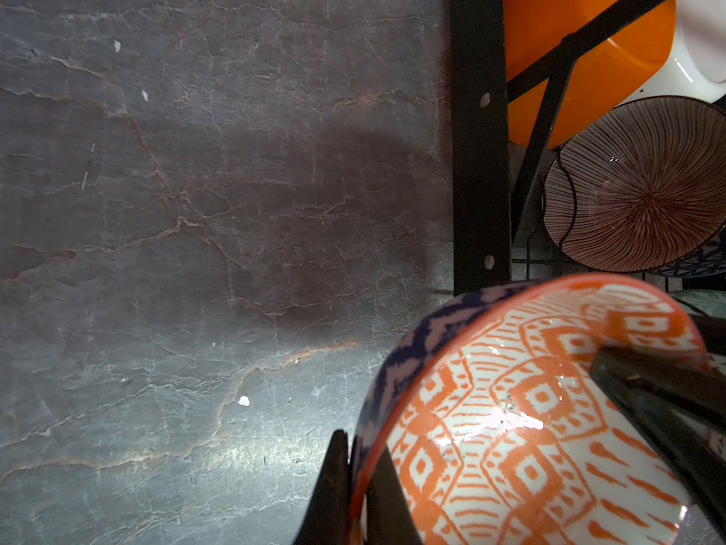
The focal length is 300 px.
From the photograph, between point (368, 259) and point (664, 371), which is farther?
point (368, 259)

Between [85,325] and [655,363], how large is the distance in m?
0.247

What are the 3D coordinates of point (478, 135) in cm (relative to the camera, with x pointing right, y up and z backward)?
(7.3, 8.2, -19.7)

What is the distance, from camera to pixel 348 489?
0.072m

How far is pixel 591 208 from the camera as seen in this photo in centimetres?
26.3

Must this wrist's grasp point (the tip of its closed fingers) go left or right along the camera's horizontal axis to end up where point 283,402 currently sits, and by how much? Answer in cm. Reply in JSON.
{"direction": "left", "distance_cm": 4.9}

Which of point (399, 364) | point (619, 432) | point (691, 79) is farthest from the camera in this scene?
point (691, 79)

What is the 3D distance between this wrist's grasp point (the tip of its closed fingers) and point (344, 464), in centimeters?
1.8

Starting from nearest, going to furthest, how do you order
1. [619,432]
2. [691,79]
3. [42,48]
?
[619,432] < [42,48] < [691,79]

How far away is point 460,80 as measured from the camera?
8.43 inches

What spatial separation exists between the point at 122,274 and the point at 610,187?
36.0 centimetres

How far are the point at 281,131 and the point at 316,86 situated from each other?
0.137 ft

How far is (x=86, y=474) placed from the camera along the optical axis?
15.9cm

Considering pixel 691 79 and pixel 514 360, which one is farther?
pixel 691 79

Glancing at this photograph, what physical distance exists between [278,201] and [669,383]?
19.6cm

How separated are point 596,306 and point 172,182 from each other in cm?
21.2

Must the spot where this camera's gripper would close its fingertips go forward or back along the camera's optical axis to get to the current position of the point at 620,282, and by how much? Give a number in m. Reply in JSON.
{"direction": "back", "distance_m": 0.020}

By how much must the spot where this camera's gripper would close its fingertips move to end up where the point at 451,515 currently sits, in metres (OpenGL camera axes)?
(0.036, -0.038, -0.025)

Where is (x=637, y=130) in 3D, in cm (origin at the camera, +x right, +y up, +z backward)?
(20.6, 10.0, -23.3)

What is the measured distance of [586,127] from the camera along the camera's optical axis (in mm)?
243

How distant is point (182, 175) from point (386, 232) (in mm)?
137

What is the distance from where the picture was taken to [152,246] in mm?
175

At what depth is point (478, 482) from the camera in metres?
0.127

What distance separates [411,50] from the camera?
0.798 feet

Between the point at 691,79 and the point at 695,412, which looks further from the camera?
the point at 691,79

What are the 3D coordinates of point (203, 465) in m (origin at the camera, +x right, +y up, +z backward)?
(-0.094, -0.106, -0.178)

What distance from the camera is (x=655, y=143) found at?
0.232 m
